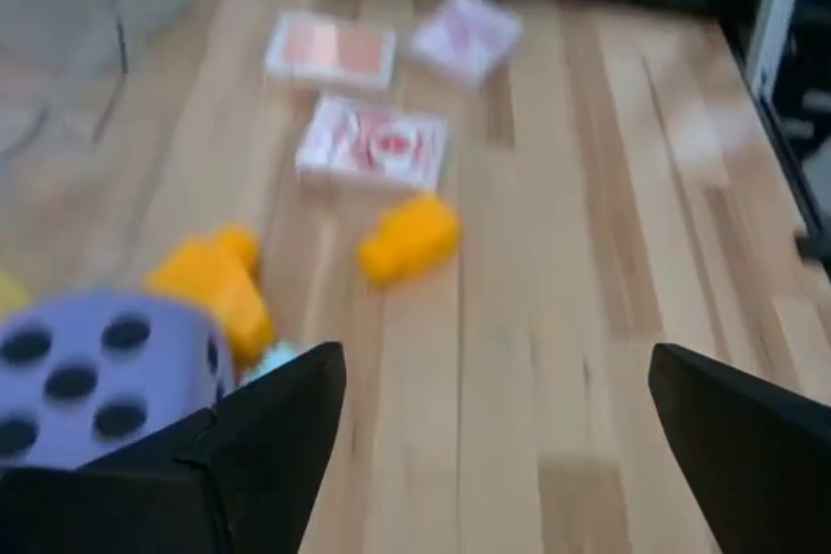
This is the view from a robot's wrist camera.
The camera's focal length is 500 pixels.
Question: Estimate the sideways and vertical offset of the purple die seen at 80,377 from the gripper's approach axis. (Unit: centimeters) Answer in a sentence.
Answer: To line the gripper up with the purple die seen at 80,377 in its own frame, it should move 14.7 cm left and 3.8 cm down.

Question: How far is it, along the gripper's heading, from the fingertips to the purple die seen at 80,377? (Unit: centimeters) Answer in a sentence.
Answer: Along where the gripper points, the separation between its tips and the purple die seen at 80,377 is 5.8 cm.

